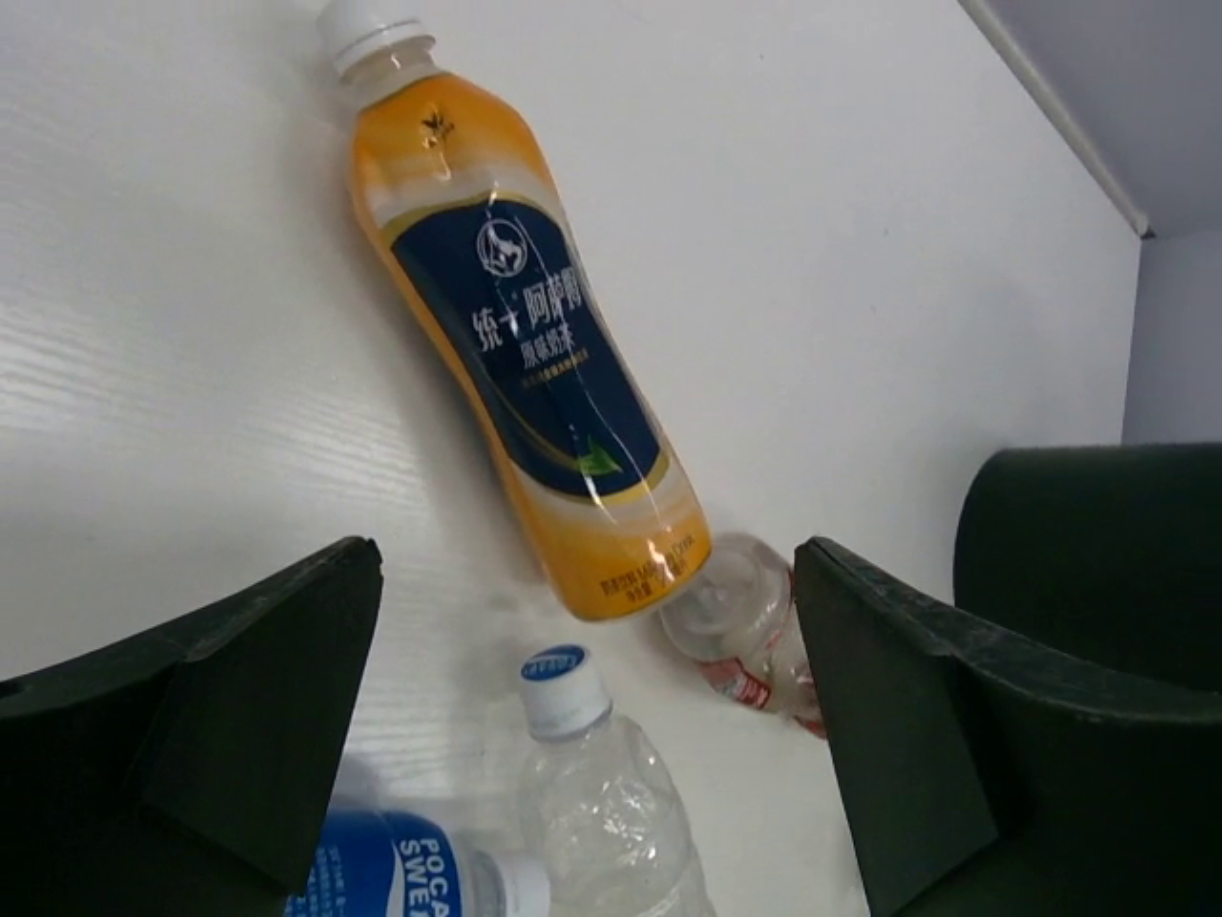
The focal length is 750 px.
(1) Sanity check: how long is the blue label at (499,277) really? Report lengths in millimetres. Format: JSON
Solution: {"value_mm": 104}
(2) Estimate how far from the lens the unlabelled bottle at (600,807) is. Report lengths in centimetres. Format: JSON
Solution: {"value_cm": 27.3}
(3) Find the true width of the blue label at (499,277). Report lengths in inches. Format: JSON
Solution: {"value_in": 1.8}
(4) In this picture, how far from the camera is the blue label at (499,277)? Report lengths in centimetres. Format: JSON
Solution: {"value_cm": 22.7}
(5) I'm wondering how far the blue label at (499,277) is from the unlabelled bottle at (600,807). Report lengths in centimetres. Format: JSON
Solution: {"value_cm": 19.0}
